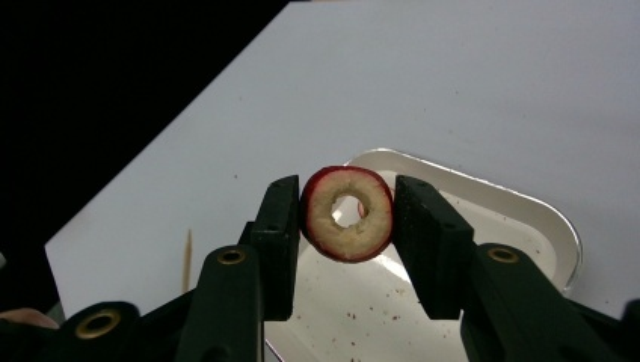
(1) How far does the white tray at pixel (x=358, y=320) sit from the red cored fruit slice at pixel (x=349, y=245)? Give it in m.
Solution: 0.129 m or so.
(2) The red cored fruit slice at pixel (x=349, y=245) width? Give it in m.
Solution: My estimate is 0.022 m.
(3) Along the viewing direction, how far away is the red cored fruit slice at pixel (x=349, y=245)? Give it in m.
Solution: Roughly 0.081 m.
